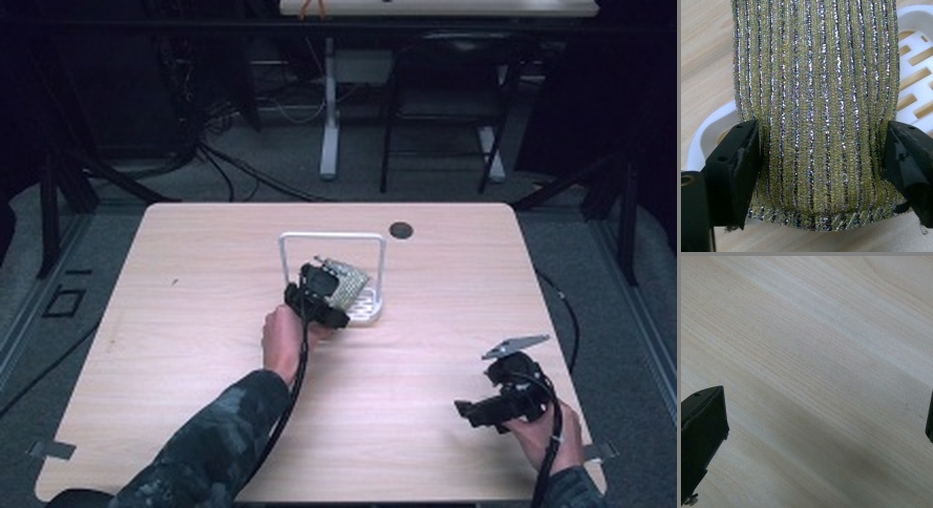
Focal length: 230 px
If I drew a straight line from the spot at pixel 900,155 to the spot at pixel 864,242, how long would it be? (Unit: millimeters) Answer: About 63 mm, straight-line.
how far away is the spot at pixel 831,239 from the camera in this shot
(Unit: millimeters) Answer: Maybe 122 mm.
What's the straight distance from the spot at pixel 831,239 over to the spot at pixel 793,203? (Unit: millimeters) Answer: 46 mm
